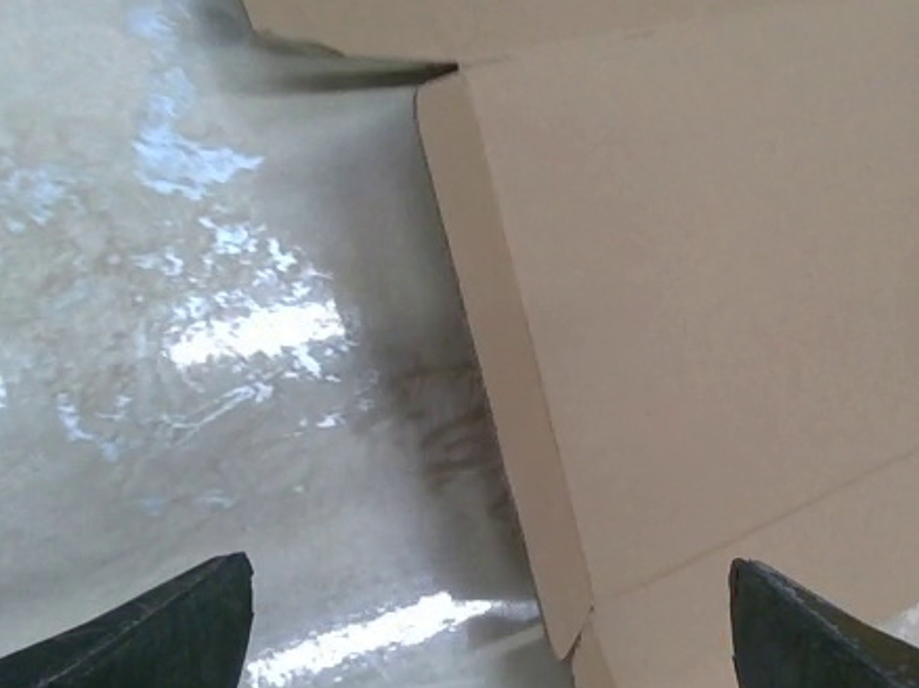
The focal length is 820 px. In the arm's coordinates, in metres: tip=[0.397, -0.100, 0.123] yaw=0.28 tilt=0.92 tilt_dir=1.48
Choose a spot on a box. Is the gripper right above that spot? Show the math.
Box: at (762, 175)
Going straight down, the gripper lands at: (344, 517)
Offset right in the image ~ 0.155 m
Offset up in the image ~ 0.123 m
Image right, in the arm's axes = (cos(yaw), sin(yaw)) = (cos(0.28), sin(0.28)) = (0.961, 0.276)
Image up, in the arm's axes = (-sin(yaw), cos(yaw)) = (-0.276, 0.961)
Move = offset right * image right + offset up * image up = 0.155 * (0.961, 0.276) + 0.123 * (-0.276, 0.961) = (0.115, 0.161) m
Goal = tip + move = (0.397, -0.100) + (0.115, 0.161) = (0.512, 0.061) m
Length of the move = sqrt(0.115**2 + 0.161**2) = 0.198 m
Lined up (within 0.02 m)? 0.198 >= 0.02, so no
